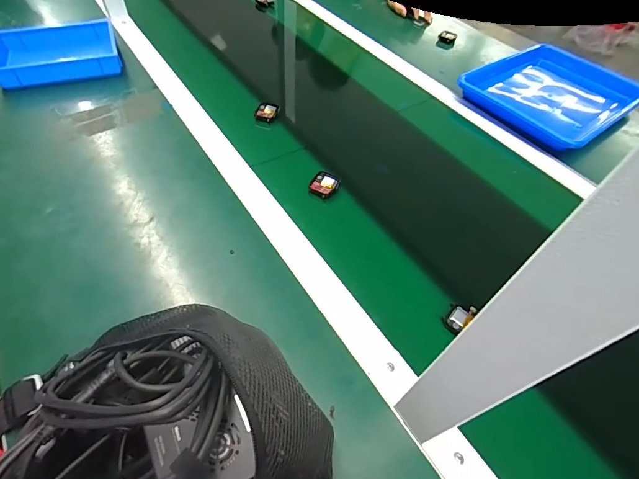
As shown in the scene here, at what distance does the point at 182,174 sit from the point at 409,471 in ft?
1.500

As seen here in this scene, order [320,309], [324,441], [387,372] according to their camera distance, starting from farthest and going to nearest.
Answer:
[320,309]
[387,372]
[324,441]

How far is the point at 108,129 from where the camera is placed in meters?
0.572

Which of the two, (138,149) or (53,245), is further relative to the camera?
(138,149)

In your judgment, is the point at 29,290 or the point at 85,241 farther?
the point at 85,241

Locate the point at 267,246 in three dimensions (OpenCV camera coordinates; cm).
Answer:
(-6.5, 0.8, 44.4)

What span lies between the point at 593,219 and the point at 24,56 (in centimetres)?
93.1

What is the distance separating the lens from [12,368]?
0.340 meters

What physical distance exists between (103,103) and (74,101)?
0.164ft

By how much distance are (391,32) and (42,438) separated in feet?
3.214

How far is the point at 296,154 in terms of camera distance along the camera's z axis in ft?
1.878

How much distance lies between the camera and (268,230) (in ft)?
1.510

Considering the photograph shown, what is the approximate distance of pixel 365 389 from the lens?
1.153ft

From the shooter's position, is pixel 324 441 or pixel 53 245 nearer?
pixel 324 441

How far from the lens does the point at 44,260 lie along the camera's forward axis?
16.28 inches

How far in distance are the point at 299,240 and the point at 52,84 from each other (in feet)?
1.782

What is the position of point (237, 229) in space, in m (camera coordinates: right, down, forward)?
(-0.105, -0.013, 0.462)

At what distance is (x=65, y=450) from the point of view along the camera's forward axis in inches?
9.85

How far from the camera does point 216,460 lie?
22.6 cm

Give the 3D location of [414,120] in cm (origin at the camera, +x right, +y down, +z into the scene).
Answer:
(16.8, -21.1, 63.8)

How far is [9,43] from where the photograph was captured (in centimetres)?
66.1

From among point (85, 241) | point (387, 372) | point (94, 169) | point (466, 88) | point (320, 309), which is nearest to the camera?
point (387, 372)

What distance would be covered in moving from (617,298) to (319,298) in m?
0.303
